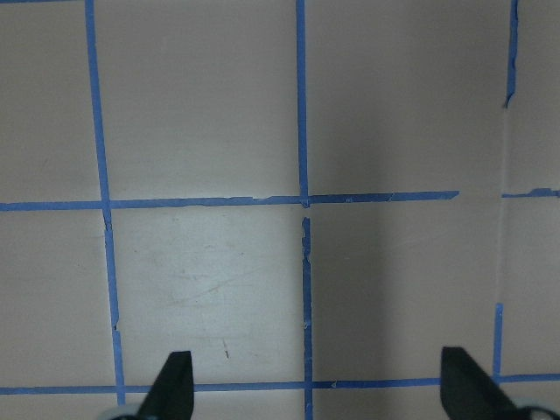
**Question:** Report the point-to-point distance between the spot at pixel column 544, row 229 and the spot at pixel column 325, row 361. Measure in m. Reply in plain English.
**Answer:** The spot at pixel column 544, row 229 and the spot at pixel column 325, row 361 are 0.316 meters apart.

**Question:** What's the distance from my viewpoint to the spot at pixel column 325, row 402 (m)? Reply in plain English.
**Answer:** In this image, the depth of the spot at pixel column 325, row 402 is roughly 0.524 meters.

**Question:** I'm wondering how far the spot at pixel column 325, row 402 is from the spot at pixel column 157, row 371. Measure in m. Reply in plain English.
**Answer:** The Euclidean distance from the spot at pixel column 157, row 371 to the spot at pixel column 325, row 402 measures 0.219 meters.

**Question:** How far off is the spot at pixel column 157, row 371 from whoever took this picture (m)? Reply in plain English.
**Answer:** Along the camera's viewing axis, the spot at pixel column 157, row 371 is 0.518 meters out.

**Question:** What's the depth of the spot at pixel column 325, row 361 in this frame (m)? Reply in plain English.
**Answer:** In this image, the depth of the spot at pixel column 325, row 361 is roughly 0.517 meters.

